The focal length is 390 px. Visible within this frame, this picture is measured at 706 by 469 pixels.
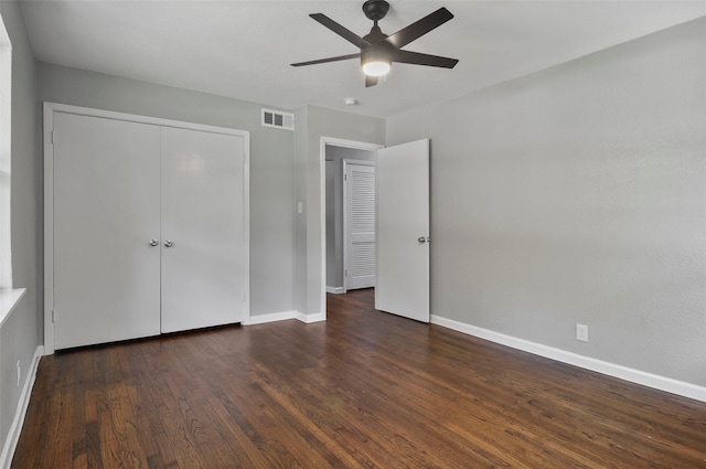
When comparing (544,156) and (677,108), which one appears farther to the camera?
(544,156)

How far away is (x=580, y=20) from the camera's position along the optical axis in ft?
8.28

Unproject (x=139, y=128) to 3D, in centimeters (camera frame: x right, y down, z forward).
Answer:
(-200, -99, 365)

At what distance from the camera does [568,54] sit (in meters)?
3.04

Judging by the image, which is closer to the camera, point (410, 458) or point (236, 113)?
point (410, 458)

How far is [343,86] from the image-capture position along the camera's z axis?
3.75m

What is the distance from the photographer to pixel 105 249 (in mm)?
3516

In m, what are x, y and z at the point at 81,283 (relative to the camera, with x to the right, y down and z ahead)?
(-2.38, 0.42, 3.42)

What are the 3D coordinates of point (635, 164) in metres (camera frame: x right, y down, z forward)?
(2.02, -0.50, 2.79)

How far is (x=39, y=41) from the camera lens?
9.29 ft

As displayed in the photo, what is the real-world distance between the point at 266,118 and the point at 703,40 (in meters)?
3.73

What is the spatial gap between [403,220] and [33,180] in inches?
136

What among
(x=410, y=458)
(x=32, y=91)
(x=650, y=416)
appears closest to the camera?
(x=410, y=458)

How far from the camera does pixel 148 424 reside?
2.19m

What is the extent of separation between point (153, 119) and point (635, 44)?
4.01 metres

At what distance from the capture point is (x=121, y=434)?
209cm

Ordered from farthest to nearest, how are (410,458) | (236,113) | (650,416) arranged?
1. (236,113)
2. (650,416)
3. (410,458)

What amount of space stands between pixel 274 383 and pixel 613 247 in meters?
2.66

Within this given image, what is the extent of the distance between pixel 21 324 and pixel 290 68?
8.64ft

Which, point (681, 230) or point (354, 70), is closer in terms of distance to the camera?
point (681, 230)

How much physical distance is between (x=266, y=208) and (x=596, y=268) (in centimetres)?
322

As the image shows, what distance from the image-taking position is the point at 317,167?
4441mm

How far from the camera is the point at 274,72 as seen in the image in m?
3.40
